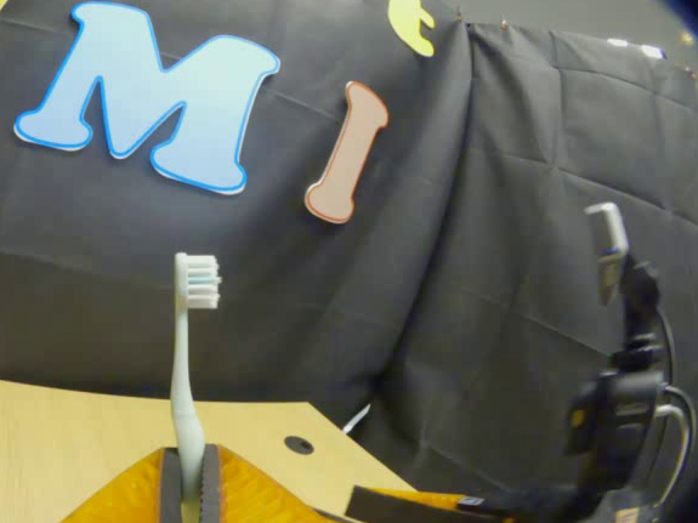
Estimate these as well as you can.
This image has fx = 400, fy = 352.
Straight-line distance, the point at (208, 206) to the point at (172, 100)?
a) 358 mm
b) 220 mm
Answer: b
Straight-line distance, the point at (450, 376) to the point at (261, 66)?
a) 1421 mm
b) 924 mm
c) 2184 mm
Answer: b
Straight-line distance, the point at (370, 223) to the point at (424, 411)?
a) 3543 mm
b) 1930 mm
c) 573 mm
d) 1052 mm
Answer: c
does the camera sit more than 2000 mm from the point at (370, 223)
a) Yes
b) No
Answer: b
